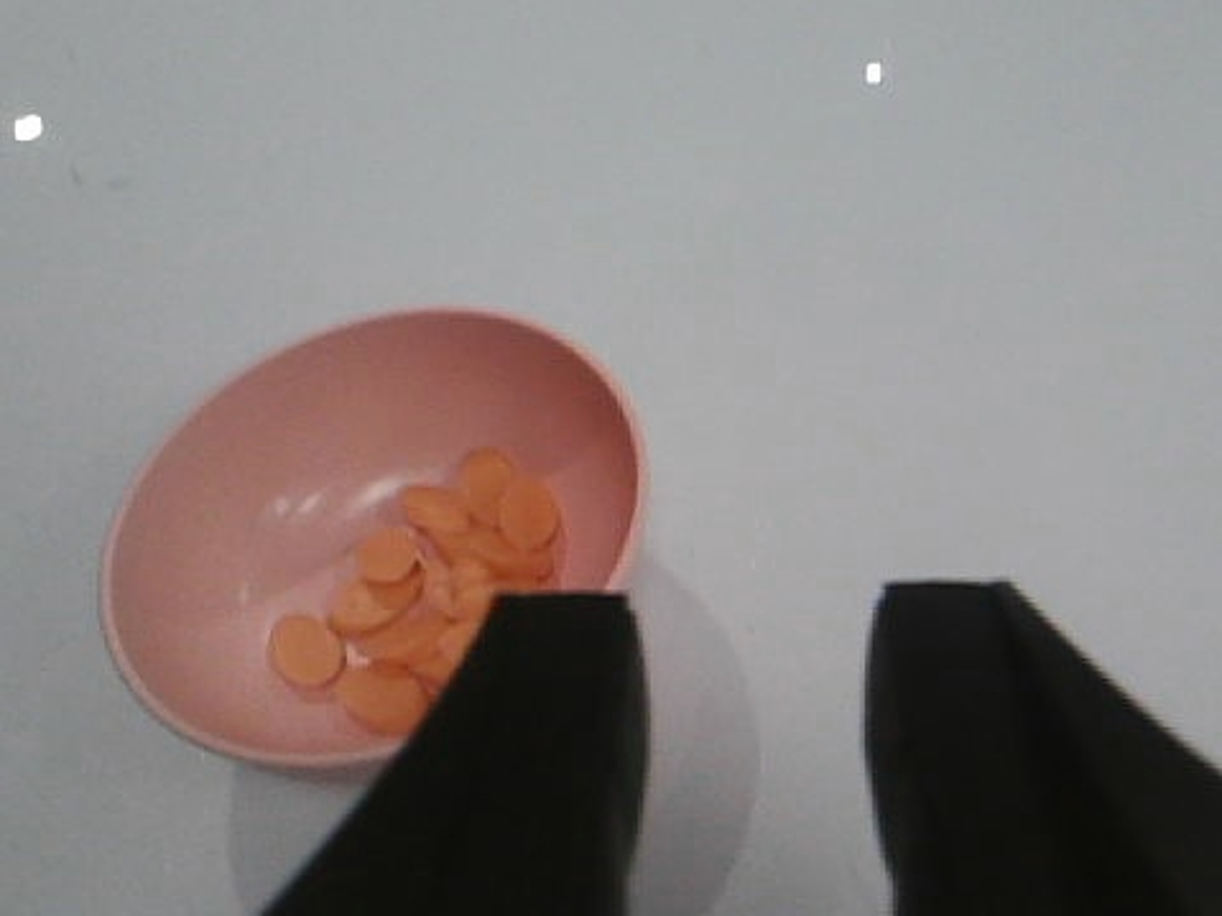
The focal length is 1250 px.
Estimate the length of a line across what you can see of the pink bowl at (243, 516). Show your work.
Real size ≈ 13.3 cm
Edges: (136, 690), (595, 364)
Size in pixels = √((595 - 136)² + (690 - 364)²) = 563 px
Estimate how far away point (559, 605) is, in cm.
10.8
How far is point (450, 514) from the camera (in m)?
0.358
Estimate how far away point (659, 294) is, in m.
0.433
